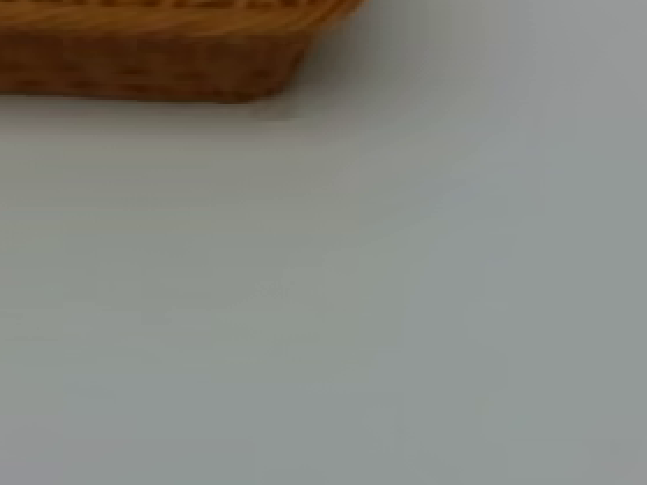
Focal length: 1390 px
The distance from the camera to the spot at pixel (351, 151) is 54.3 centimetres.
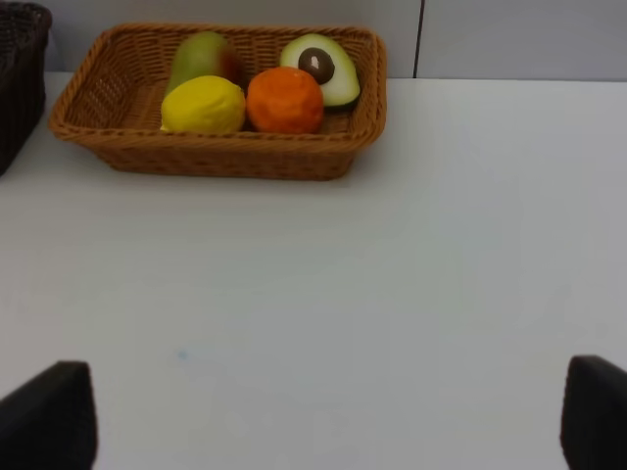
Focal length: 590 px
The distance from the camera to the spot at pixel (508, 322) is 44.7 centimetres.
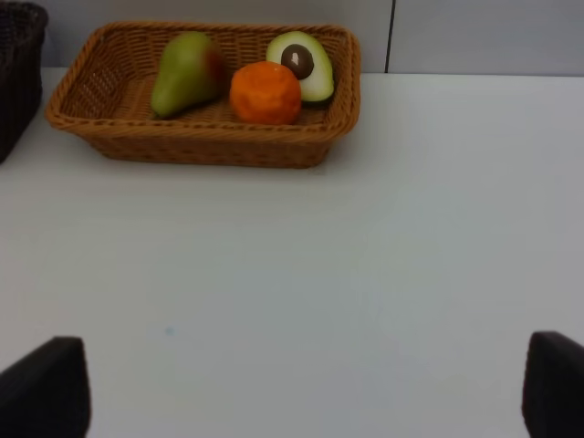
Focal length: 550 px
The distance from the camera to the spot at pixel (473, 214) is 51.0 centimetres.
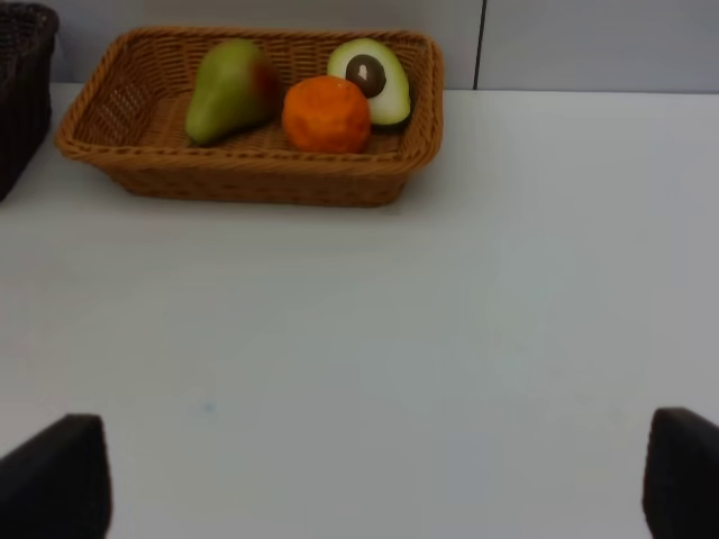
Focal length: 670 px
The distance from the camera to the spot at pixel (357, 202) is 55.2 centimetres.
